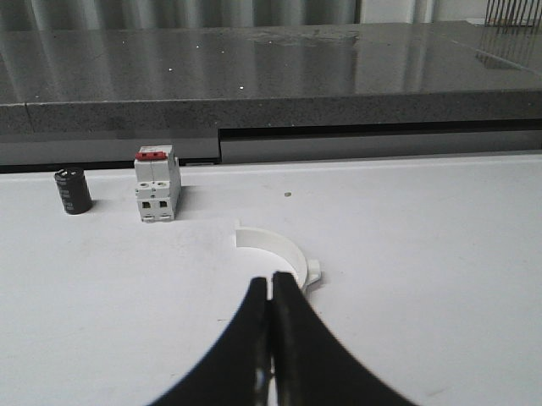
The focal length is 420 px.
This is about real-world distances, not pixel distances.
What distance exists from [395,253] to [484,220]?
12.5 centimetres

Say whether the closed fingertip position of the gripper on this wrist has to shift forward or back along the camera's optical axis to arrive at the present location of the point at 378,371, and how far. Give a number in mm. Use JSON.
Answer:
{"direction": "forward", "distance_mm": 178}

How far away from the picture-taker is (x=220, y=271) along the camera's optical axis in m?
0.39

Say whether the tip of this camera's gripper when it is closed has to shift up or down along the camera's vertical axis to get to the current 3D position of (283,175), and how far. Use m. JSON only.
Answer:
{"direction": "up", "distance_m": 0.056}

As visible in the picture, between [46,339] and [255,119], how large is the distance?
338mm

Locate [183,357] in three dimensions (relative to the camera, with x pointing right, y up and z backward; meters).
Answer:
(-0.062, -0.121, -0.309)

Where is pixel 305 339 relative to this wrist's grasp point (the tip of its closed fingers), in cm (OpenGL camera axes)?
(0.4, 0.4, 3.6)

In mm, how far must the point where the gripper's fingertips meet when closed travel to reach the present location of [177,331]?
239

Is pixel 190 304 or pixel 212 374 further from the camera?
pixel 190 304

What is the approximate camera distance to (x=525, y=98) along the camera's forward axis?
541 millimetres

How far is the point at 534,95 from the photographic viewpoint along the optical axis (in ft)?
1.77

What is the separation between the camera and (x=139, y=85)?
1.917ft

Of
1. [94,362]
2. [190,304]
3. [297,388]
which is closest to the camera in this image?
[297,388]

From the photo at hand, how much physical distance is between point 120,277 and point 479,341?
12.02 inches

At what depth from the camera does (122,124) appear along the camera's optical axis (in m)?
0.54

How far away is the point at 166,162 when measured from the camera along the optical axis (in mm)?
447

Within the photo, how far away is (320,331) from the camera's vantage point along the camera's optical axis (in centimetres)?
8.3

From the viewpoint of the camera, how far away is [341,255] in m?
0.41

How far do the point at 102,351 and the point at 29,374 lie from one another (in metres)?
0.05

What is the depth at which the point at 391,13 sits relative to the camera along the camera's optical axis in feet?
3.42

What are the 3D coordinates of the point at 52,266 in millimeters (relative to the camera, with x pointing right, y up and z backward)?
(-207, -70, -403)

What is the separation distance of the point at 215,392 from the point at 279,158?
53.4cm

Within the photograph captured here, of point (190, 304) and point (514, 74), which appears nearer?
point (190, 304)

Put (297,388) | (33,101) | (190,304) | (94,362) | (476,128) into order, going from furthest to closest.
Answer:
(476,128) → (33,101) → (190,304) → (94,362) → (297,388)

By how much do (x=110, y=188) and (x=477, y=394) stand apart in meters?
0.45

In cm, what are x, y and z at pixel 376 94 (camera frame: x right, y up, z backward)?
(13.8, 12.6, -53.3)
